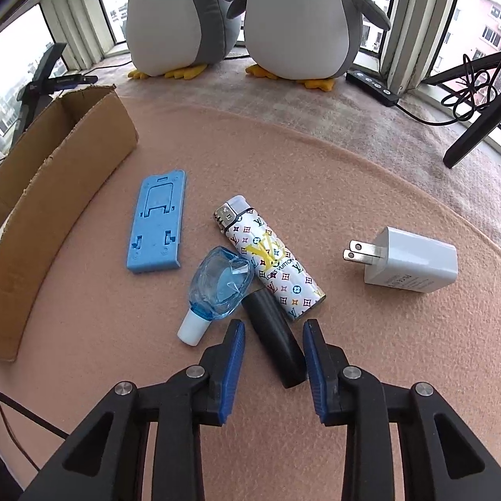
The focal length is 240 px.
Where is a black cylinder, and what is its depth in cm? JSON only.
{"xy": [268, 321], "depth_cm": 11.5}
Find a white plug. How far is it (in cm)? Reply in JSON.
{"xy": [401, 259], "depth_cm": 10.4}
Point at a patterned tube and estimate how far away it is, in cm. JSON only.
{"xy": [279, 270], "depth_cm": 12.8}
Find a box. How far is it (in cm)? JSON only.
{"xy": [90, 114], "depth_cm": 11.2}
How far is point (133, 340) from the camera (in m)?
0.126
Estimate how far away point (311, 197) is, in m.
0.156
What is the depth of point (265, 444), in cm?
10.6
